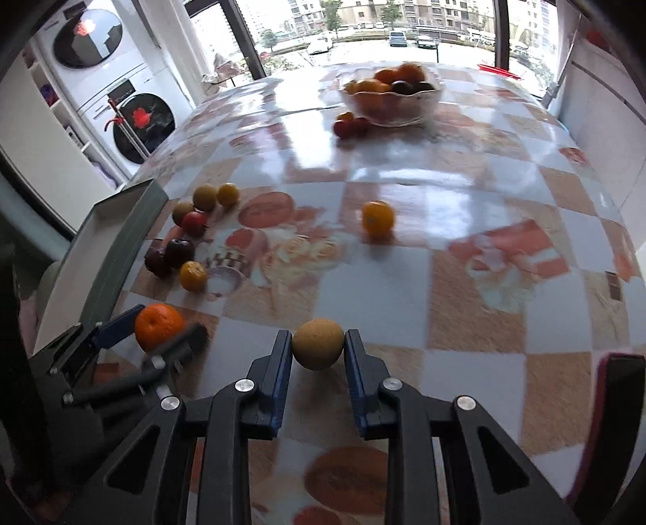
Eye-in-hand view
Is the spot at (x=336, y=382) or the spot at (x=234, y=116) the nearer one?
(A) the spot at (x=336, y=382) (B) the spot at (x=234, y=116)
(A) the spot at (x=336, y=382)
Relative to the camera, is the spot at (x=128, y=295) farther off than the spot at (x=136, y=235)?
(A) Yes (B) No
(B) No
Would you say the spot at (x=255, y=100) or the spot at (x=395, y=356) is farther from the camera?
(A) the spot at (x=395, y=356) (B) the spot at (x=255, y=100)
(B) the spot at (x=255, y=100)
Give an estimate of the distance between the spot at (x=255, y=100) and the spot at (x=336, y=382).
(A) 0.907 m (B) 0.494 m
(B) 0.494 m
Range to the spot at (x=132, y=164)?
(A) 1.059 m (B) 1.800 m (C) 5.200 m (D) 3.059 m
(A) 1.059 m
